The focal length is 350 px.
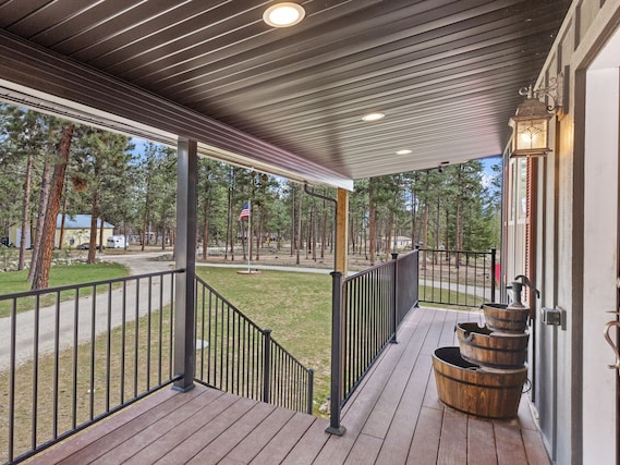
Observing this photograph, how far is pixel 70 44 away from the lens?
1.84 meters

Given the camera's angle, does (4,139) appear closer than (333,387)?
No

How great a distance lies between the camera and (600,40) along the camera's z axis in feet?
4.45

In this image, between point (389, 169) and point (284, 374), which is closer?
point (284, 374)

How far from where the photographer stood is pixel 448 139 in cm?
445

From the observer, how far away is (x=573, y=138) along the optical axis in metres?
1.59

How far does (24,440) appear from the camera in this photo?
384 cm

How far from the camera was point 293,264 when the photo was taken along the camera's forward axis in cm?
1945

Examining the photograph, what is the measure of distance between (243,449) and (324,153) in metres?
3.73

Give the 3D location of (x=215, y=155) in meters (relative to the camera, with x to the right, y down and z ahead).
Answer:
(-1.03, -0.83, 3.78)

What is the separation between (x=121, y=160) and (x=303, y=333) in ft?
22.7

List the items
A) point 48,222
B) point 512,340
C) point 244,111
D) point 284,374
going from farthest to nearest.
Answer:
point 48,222 → point 284,374 → point 244,111 → point 512,340

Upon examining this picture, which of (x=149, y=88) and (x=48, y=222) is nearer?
(x=149, y=88)

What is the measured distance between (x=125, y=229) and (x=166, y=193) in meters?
16.3

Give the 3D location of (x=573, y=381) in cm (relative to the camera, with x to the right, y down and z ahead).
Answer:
(114, 65, 158)

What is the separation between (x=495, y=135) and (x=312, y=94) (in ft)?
9.31

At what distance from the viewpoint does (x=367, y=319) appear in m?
3.13

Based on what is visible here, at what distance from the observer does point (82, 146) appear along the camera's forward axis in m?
8.55

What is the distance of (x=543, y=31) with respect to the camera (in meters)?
1.96

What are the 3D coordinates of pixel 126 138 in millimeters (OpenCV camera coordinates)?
(-4817, -2462, 9111)

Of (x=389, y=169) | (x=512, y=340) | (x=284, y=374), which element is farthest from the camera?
(x=389, y=169)

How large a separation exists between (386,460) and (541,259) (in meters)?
1.53

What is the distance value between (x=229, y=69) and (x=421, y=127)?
2.32 metres
